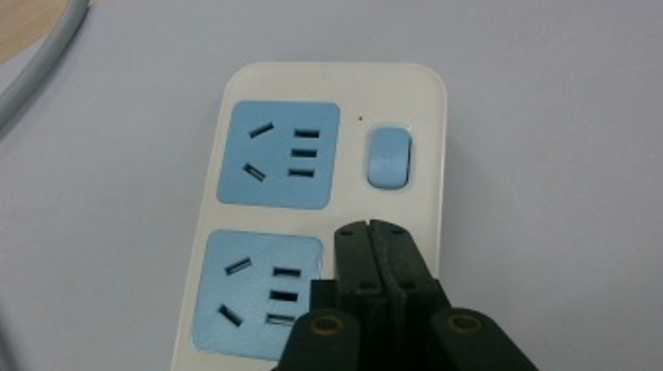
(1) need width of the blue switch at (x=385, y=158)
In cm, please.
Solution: about 1.1 cm
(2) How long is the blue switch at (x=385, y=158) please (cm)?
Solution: about 1.8 cm
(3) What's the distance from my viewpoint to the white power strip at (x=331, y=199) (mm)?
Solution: about 119 mm
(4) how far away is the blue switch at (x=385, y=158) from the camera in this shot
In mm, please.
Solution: about 118 mm
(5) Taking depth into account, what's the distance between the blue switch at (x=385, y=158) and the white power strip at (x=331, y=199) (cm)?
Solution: about 1.9 cm
